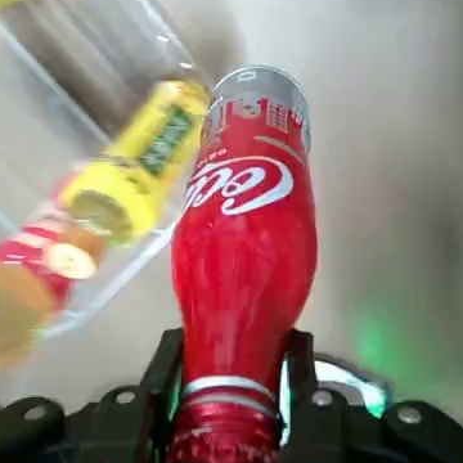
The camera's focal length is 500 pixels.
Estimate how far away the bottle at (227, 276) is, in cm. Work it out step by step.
True size ≈ 4.1 cm
Opposite edges: (173, 275), (312, 278)
Size in the image = √((312 − 173)² + (278 − 275)²) = 139 px
Depth = focal length × true size / size in the image = 500 × 4.1 / 139 = 14.7 cm
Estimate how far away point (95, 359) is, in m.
0.794
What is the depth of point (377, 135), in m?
0.456
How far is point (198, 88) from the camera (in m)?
0.456
